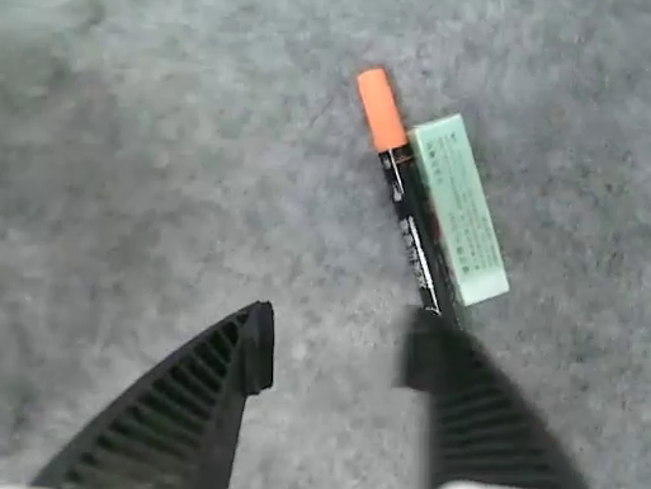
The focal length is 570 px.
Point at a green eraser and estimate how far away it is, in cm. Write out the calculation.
Pixel: (440, 142)
Opposite edges: (434, 121), (485, 299)
Size in pixels = √((485 − 434)² + (299 − 121)²) = 185 px
Actual size ≈ 6.5 cm
Depth = focal length × actual size / size in pixels = 570 × 6.5 / 185 = 20.0 cm
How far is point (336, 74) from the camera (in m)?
0.194
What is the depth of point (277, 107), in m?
0.194
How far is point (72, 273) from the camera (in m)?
0.193
